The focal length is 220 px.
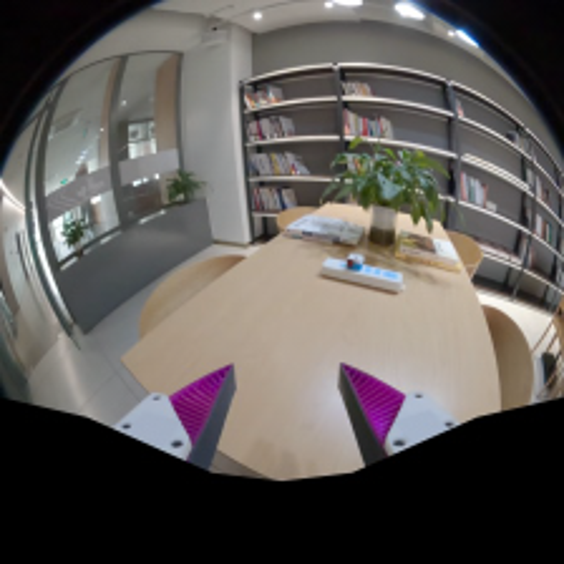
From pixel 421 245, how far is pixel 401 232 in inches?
4.07

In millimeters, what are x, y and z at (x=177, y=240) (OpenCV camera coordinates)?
(-1202, -468, 2295)

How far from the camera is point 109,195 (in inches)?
65.18

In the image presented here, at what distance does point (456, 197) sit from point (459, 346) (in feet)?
5.73

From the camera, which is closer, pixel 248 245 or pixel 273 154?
pixel 273 154

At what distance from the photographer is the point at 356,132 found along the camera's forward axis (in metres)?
1.58

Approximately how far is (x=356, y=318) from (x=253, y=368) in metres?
0.22

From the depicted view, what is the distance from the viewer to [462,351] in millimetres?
293

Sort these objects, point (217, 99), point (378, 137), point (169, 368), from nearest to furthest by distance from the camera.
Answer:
point (169, 368), point (378, 137), point (217, 99)

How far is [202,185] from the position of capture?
2.45 m

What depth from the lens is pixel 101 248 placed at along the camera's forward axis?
4.820ft

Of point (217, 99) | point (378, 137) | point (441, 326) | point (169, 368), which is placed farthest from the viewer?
point (217, 99)

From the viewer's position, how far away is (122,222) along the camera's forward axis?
1903 mm

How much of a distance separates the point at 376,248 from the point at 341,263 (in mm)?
226

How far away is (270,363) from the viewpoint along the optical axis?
0.34 m

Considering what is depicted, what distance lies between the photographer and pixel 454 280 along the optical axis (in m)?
0.48

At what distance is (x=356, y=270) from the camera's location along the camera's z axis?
0.50m

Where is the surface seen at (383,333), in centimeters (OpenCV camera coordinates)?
(18.7, 9.6, 36.8)

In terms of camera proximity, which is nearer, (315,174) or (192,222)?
(315,174)

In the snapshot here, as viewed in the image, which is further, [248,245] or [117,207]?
[248,245]

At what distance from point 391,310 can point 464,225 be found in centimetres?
214.8

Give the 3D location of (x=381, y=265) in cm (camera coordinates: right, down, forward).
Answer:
(27.9, -4.4, 57.8)

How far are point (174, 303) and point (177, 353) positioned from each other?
0.26 meters
